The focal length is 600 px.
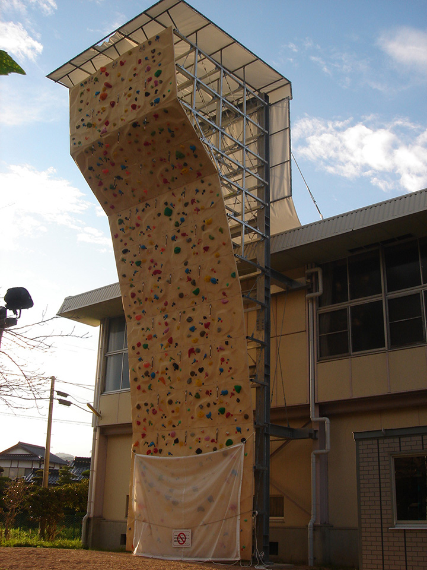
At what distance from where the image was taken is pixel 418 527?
9.84m

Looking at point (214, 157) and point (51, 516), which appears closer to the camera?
point (214, 157)

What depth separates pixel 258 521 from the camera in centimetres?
1568

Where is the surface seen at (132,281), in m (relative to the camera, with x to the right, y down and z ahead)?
(-2.41, -0.10, 17.86)

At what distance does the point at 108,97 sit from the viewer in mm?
17125

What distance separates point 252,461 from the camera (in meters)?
14.9

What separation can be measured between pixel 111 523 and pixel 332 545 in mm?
9612

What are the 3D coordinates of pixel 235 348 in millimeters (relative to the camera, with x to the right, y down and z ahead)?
(560, 1635, 15500)

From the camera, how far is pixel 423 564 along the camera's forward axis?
9.54 m

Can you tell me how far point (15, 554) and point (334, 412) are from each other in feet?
30.7

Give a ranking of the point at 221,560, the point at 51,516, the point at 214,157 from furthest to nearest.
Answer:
1. the point at 51,516
2. the point at 214,157
3. the point at 221,560

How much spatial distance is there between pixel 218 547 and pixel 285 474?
13.5 ft

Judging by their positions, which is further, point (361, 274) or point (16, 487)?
point (16, 487)

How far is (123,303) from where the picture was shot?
18031mm

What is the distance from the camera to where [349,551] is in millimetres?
16062

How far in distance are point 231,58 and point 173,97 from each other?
5334mm

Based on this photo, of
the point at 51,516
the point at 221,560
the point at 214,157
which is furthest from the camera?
the point at 51,516

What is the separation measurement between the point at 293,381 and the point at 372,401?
8.56ft

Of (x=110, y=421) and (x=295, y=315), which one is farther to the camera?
(x=110, y=421)

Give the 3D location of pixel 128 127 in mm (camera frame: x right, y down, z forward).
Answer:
(-2317, -4318, 16422)

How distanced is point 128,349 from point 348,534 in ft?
26.3

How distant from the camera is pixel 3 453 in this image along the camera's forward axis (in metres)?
61.9

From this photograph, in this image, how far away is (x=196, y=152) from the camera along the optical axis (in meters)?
16.0
